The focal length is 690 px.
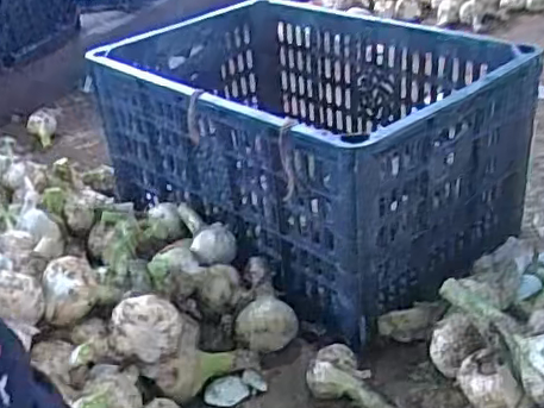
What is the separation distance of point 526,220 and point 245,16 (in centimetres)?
49.2

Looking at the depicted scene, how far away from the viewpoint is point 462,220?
2.417 ft

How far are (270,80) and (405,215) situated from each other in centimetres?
51.8

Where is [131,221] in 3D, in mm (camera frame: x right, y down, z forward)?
(-158, 20, 772)

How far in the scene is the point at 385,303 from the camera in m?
0.690

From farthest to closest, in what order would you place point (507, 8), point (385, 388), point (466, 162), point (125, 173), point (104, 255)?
1. point (507, 8)
2. point (125, 173)
3. point (104, 255)
4. point (466, 162)
5. point (385, 388)

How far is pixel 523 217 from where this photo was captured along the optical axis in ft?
2.742

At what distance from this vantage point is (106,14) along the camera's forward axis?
66.83 inches

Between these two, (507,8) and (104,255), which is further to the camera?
(507,8)

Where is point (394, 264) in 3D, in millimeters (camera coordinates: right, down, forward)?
(120, 59, 668)

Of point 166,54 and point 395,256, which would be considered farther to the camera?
point 166,54

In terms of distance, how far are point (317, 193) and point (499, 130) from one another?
232 mm

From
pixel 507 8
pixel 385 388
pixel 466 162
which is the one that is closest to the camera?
pixel 385 388

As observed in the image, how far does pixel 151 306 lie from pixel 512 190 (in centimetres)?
44.0

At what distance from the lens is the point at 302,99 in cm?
100.8

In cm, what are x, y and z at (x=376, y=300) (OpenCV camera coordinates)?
(10.4, 9.6, 67.6)

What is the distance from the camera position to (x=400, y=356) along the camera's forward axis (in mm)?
655

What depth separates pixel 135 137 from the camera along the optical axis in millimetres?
848

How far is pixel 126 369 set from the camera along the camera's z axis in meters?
0.601

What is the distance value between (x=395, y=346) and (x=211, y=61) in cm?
50.4

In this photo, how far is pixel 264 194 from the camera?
0.692m

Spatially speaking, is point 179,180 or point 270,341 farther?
point 179,180

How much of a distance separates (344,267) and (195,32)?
0.453m
